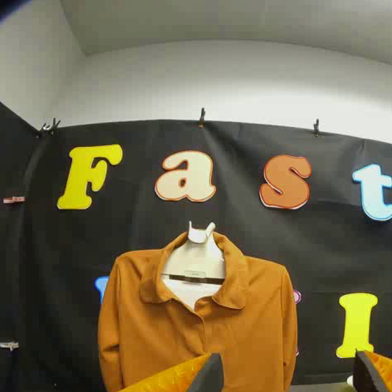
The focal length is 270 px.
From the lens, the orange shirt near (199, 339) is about 18.9 in away.
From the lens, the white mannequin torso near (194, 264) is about 22.0 in away.
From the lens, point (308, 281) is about 34.2 in away.
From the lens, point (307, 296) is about 33.5 in away.
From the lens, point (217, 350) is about 18.3 in away.
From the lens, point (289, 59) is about 59.0 in away.
